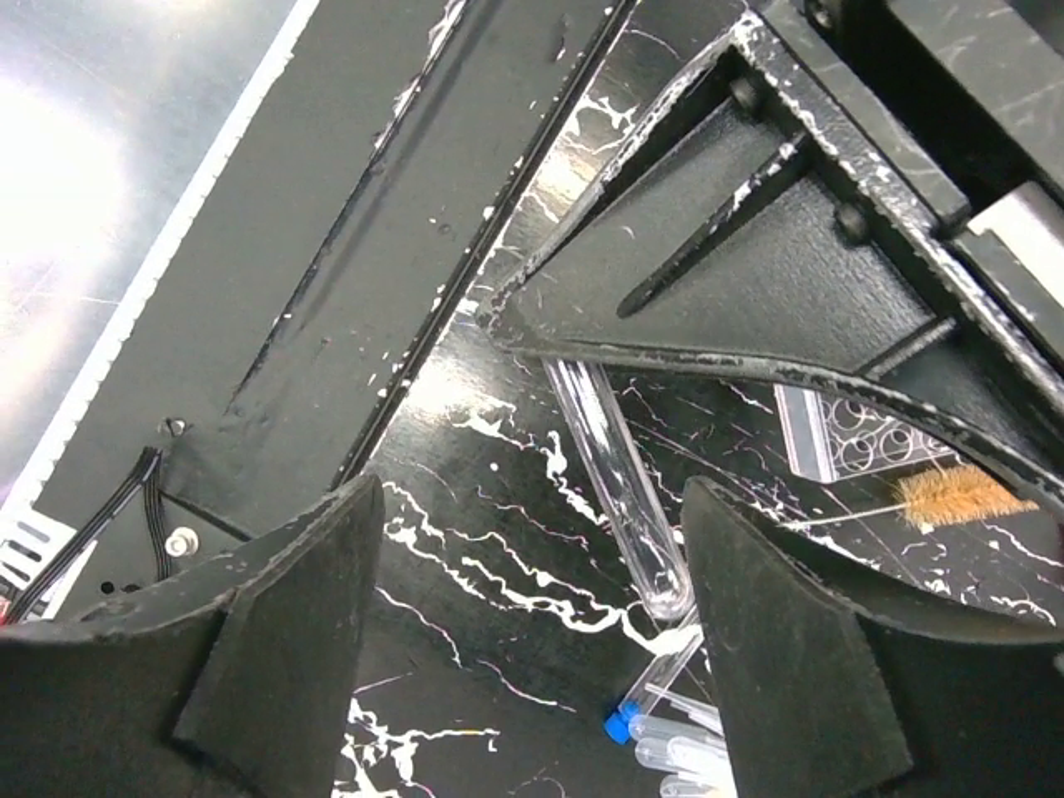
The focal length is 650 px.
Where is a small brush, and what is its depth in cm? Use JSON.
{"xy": [958, 494], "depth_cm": 30.6}
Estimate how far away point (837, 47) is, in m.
0.11
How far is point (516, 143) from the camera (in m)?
0.31
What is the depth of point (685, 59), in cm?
31.3
